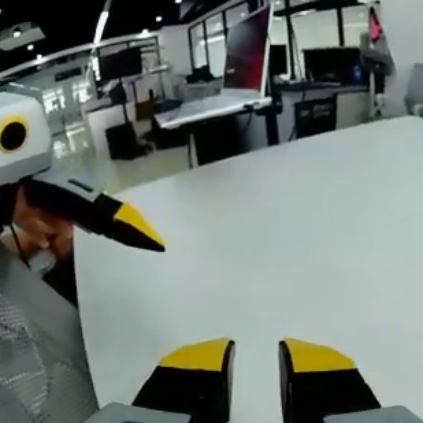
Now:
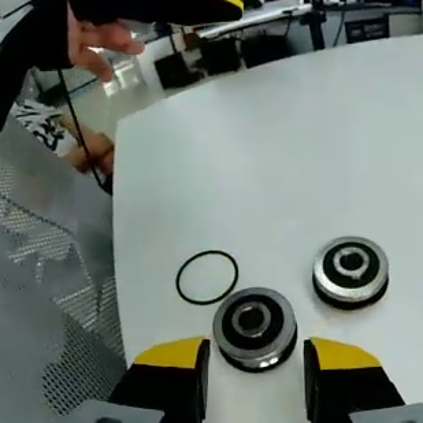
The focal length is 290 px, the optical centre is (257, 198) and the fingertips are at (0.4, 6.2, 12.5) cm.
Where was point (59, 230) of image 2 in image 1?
[27, 344]
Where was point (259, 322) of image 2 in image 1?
out of view
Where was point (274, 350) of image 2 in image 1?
out of view
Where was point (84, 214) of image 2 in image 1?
[46, 324]
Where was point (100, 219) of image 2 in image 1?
[66, 331]
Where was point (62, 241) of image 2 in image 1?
[28, 354]
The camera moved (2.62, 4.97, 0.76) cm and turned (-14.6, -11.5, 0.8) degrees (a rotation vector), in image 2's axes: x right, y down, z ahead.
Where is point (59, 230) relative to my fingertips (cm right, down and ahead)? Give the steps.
Match in image 1: (27, 344)
Lens distortion: too large to triangulate
Depth ≈ 21.1 cm
Right of the camera ≈ -17.4 cm
Down from the camera ≈ 2.8 cm
From the fingertips = (right, down, depth) - fingertips = (-17.4, 2.8, 21.1) - (0.4, 6.2, 12.5) = (-17.8, -3.4, 8.6) cm
Between the fingers? no
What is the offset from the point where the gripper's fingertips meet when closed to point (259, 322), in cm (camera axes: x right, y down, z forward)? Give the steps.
Match in image 1: out of view, so can't triangulate
Depth ≈ 13.3 cm
Right of the camera ≈ 0.1 cm
Down from the camera ≈ 6.1 cm
From the fingertips = (right, down, depth) - fingertips = (0.1, 6.1, 13.3) - (0.4, 6.2, 12.5) = (-0.3, -0.1, 0.8) cm
Between the fingers? maybe
